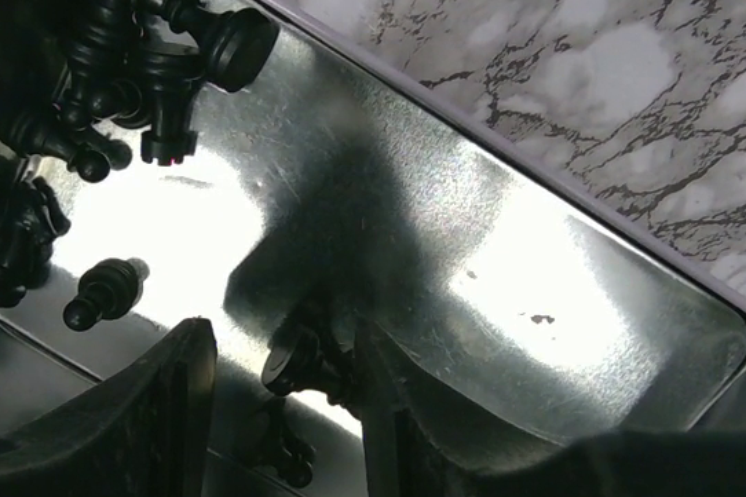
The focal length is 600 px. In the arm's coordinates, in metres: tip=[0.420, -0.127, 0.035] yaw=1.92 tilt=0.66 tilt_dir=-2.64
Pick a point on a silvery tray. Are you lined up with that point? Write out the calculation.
Silvery tray: pixel (542, 281)
Spot straight below the gripper: (291, 311)
Offset right in the image ≈ 0.065 m
Offset up in the image ≈ 0.010 m
Image right, in the arm's axes = (cos(yaw), sin(yaw)) = (cos(1.92), sin(1.92)) = (-0.342, 0.940)
Image up, in the arm's axes = (-sin(yaw), cos(yaw)) = (-0.940, -0.342)
Move = offset right × image right + offset up × image up = 0.065 × (-0.342, 0.940) + 0.010 × (-0.940, -0.342) = (-0.032, 0.058) m
Target = tip + move = (0.420, -0.127) + (-0.032, 0.058) = (0.388, -0.069) m
Length of the move = √((-0.032)² + 0.058²) = 0.066 m
Lined up (within 0.02 m)? 0.066 ≥ 0.02, so no
